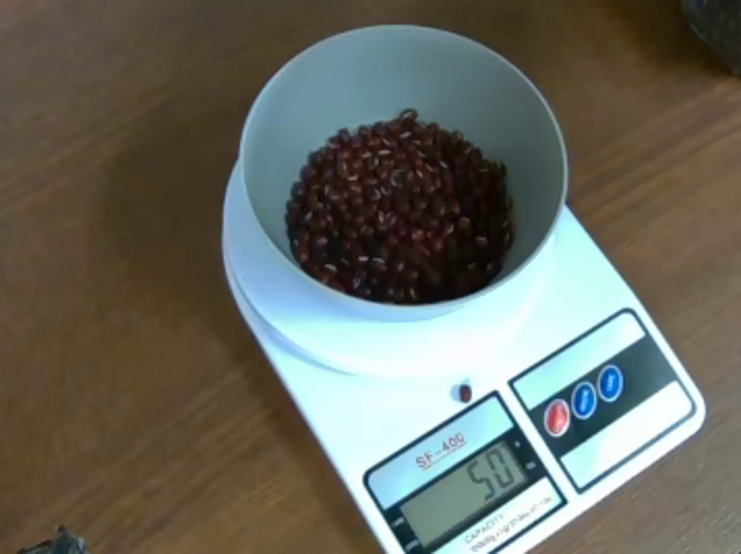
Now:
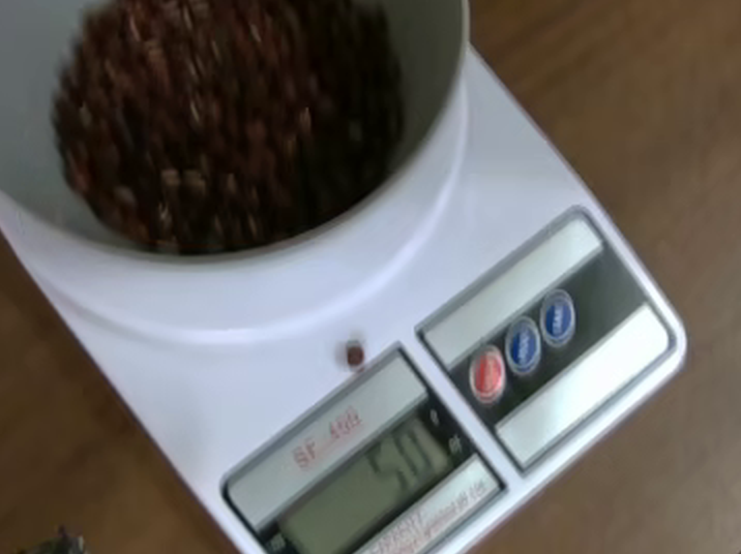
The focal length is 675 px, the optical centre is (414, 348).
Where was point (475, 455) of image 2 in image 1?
[545, 476]
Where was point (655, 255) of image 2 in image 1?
[683, 348]
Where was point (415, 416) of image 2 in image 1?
[503, 442]
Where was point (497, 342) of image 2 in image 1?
[565, 395]
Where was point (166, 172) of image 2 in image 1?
[360, 258]
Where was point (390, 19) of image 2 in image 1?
[508, 171]
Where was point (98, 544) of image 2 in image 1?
[259, 517]
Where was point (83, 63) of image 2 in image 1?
[309, 186]
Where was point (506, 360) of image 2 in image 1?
[571, 409]
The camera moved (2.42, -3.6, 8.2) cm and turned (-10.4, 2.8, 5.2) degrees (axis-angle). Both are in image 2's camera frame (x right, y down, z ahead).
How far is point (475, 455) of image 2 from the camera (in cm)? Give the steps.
Same point in image 1: (545, 476)
Lens distortion: small
With the camera's turn undone = (545, 476) rotated by (10.4, -2.8, -5.2) degrees = (514, 341)
Shift in y = 341 - 455 = -114 px
Pixels from centre = 341 - 348 = -7 px
Depth = (focal length · move down - pixels from centre · move ahead) / shift = (675 · (-3.6) - (-7) · 8.2) / (-114) = (-2430 - (-57.4)) / (-114) = -2372.6 / (-114) = 20.8 cm
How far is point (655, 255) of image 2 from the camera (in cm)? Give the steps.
Same point in image 1: (683, 348)
Lens distortion: small
With the camera's turn undone = (683, 348) rotated by (10.4, -2.8, -5.2) degrees = (644, 202)
Shift in y = 202 - 255 = -53 px
Pixels from centre = 202 - 348 = -146 px
Depth = (focal length · move down - pixels from centre · move ahead) / shift = (675 · (-3.6) - (-146) · 8.2) / (-53) = (-2430 - (-1197.2)) / (-53) = -1232.8 / (-53) = 23.3 cm
